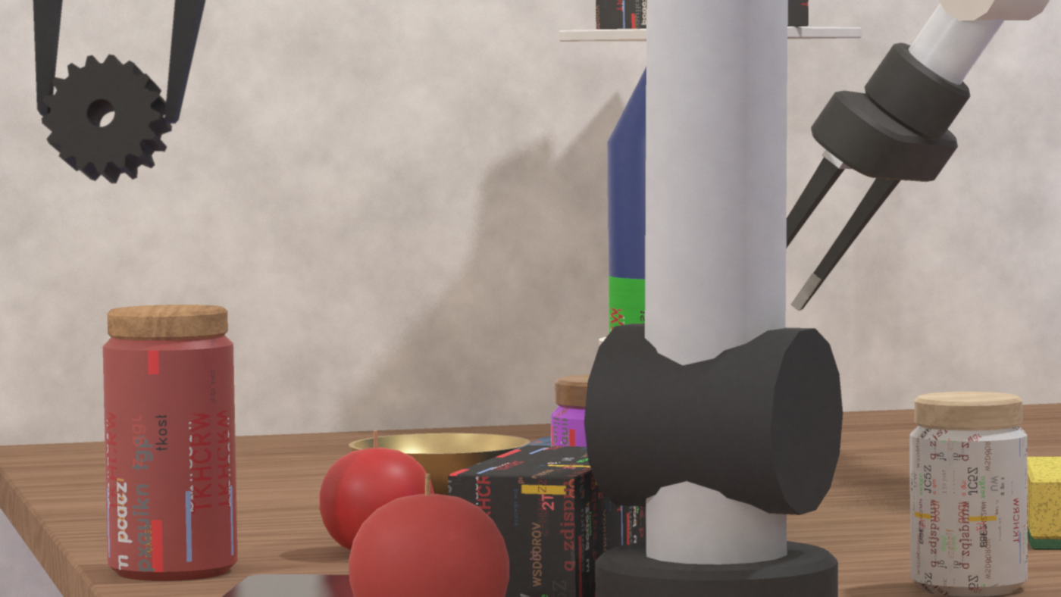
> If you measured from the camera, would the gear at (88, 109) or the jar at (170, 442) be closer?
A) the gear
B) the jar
A)
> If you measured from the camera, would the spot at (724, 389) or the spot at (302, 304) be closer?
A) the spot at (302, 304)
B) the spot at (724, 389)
B)
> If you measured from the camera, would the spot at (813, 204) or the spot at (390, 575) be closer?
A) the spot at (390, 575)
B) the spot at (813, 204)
A)
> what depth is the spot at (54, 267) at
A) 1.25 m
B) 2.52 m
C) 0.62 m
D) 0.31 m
B)
